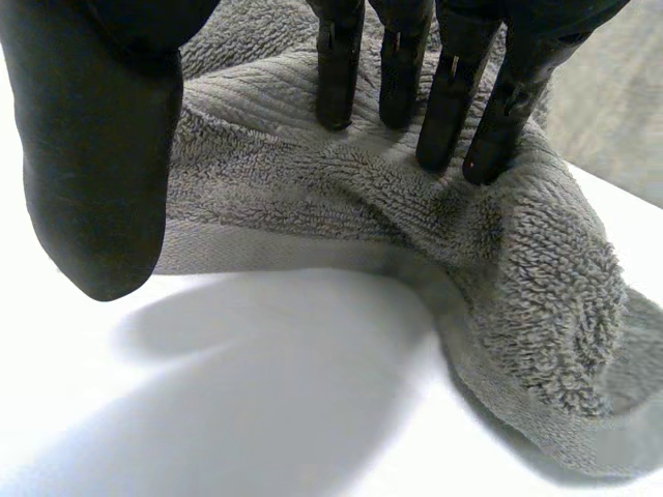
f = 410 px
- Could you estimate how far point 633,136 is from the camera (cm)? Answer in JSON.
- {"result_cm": 51.2}
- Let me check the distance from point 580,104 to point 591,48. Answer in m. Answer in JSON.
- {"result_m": 0.068}
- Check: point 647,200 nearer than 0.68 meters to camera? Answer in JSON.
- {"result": true}
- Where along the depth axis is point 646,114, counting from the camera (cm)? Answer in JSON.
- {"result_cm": 49.9}
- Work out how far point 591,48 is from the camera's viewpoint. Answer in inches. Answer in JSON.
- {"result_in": 20.4}
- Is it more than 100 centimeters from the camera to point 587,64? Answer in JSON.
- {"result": false}
